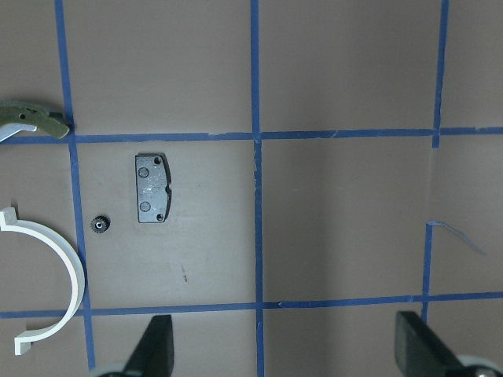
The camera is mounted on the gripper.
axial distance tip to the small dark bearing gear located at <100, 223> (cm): 32
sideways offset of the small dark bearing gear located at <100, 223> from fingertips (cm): 22 to the left
